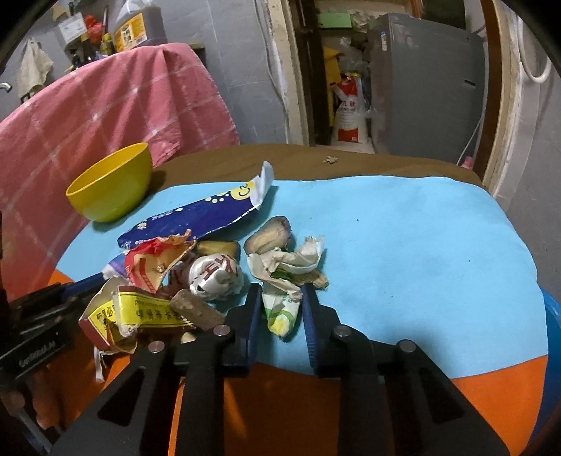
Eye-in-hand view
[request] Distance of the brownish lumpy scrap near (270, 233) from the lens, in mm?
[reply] 144 millimeters.
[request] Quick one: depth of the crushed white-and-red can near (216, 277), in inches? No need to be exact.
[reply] 4 inches.
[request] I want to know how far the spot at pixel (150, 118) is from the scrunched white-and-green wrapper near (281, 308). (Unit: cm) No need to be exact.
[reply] 44 centimeters.
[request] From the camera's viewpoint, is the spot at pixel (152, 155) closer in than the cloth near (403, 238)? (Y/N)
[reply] N.
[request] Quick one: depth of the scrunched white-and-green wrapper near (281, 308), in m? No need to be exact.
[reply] 0.11 meters.
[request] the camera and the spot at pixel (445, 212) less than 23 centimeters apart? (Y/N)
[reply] Y.
